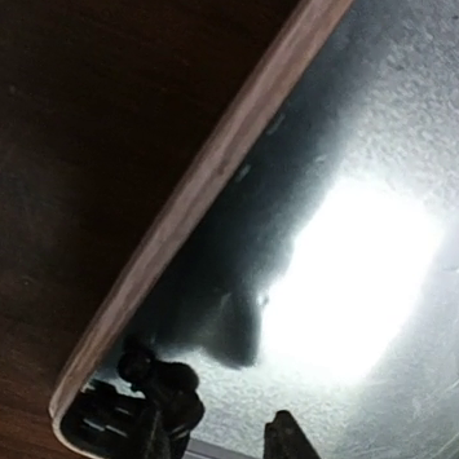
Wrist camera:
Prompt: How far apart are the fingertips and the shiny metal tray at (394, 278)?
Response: I estimate 5.6 cm.

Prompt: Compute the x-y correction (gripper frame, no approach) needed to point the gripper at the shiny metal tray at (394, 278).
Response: It's 4.4 cm right and 2.8 cm up in the gripper's frame.

